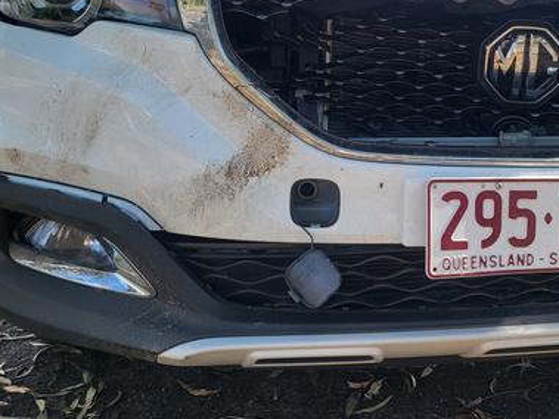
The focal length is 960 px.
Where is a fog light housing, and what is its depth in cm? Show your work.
Position in the image: (75, 257)
Edges: (12, 233), (152, 288)
Apparent span = √((152 − 12)² + (288 − 233)²) = 150 px
Real span ≈ 21.9 cm
Depth = focal length × real span / apparent span = 960 × 21.9 / 150 = 140.2 cm
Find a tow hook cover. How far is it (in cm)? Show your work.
Position in the image: (313, 279)
Edges: (306, 306), (319, 250)
Apparent span = √((319 − 306)² + (306 − 250)²) = 57 px
Real span ≈ 8.3 cm
Depth = focal length × real span / apparent span = 960 × 8.3 / 57 = 139.8 cm
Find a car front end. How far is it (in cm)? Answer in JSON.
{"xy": [421, 118], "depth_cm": 151.4}
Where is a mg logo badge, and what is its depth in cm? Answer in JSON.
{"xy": [524, 64], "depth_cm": 150.2}
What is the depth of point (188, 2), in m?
1.357
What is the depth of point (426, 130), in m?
1.511
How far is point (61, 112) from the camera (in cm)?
135.2
